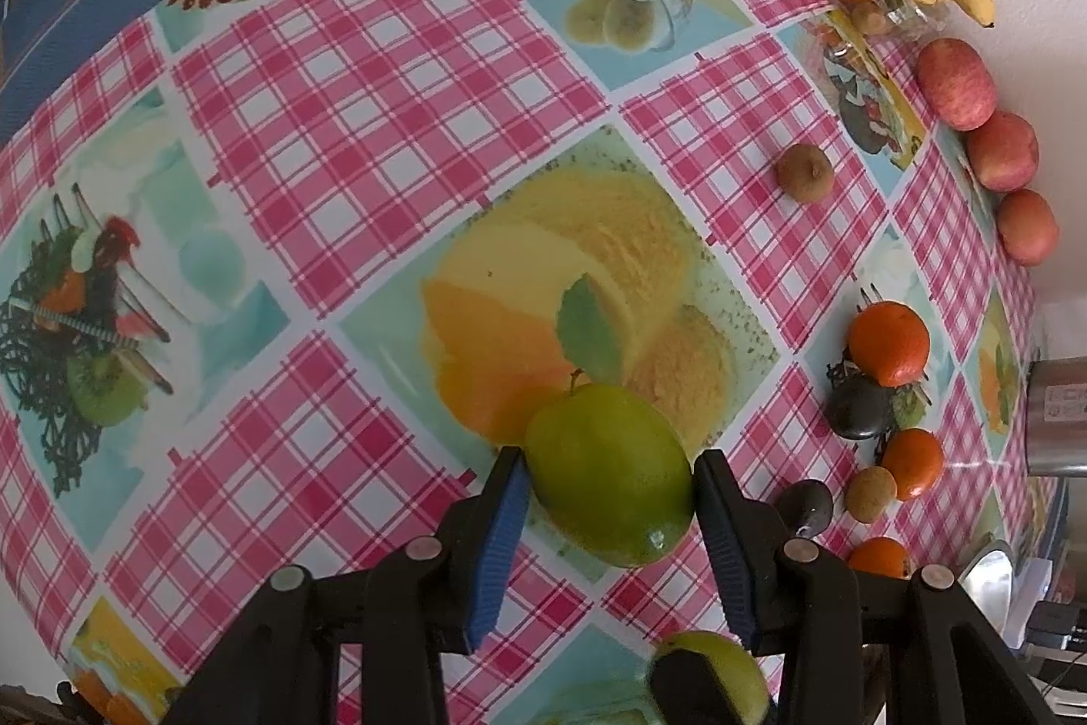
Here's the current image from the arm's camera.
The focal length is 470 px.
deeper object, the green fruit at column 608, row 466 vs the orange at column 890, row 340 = the orange
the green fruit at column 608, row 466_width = 0.037 m
